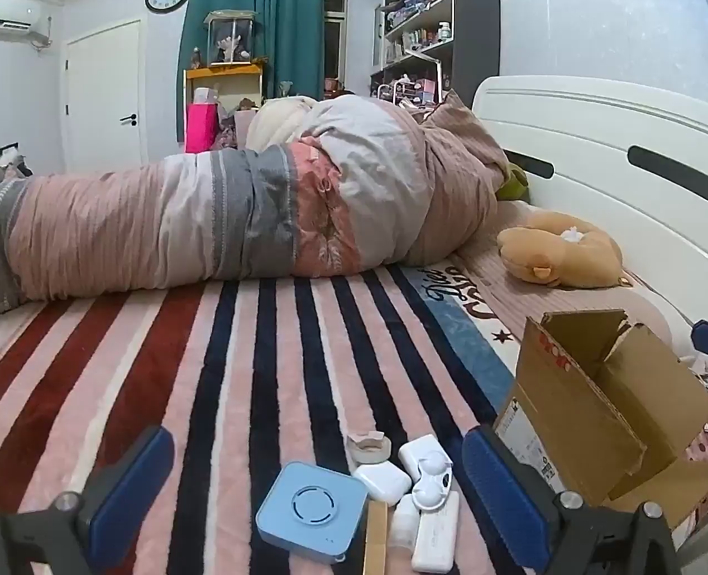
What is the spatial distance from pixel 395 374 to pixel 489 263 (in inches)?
15.32

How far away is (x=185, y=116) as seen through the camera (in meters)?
2.325

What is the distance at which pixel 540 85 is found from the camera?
0.949 meters

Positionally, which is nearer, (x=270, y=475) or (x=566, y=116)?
(x=270, y=475)

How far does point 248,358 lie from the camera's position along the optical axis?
17.77 inches

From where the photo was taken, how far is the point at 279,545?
219 mm

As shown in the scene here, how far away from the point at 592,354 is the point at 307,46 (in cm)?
300.8

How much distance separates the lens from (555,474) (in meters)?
0.214

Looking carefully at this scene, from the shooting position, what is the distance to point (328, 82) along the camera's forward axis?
2.650 m

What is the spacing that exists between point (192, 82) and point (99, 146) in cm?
111.0

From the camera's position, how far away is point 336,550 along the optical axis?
0.679 feet

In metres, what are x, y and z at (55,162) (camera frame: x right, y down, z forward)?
(-2.679, -1.286, 2.111)

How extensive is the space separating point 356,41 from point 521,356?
3162 mm

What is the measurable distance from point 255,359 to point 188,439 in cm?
16.0

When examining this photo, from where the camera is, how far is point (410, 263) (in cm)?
76.7

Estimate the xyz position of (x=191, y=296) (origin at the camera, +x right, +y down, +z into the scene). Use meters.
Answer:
(-0.299, 0.011, 0.582)

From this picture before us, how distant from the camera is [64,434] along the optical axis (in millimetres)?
265

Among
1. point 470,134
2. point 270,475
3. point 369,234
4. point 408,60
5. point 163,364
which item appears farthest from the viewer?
point 408,60

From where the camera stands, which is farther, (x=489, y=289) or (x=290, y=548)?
(x=489, y=289)

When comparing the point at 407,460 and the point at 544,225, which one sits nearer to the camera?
the point at 407,460

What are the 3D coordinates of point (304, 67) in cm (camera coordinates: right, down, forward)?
(-35.9, -187.7, 244.3)

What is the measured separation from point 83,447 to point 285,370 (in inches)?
11.05

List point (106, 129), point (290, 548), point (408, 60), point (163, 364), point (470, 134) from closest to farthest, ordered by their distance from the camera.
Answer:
point (290, 548), point (163, 364), point (470, 134), point (408, 60), point (106, 129)
